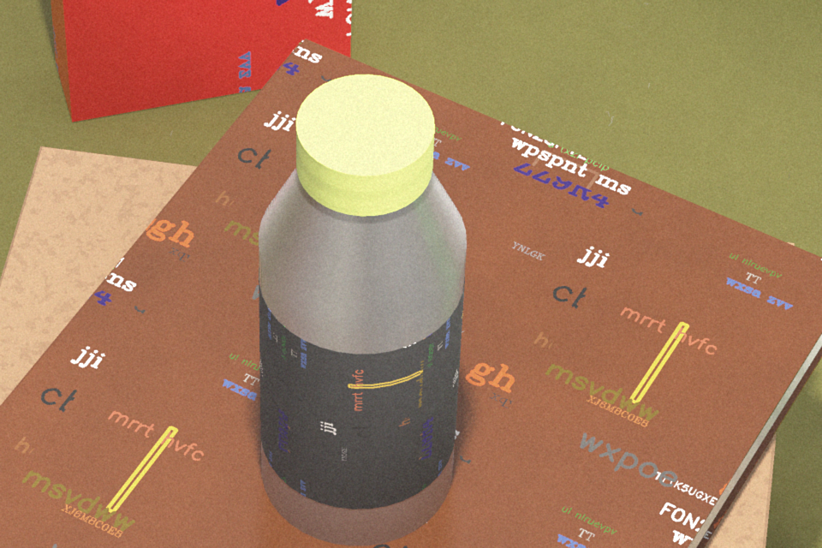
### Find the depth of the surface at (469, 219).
33.7 in

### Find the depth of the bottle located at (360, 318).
28.4 in

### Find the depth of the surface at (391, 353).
28.8 in

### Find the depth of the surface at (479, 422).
32.0 in

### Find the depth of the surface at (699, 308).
33.0 in

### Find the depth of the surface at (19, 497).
31.2 in

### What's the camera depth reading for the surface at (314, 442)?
29.9 in

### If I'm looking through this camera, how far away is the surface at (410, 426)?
29.8 in

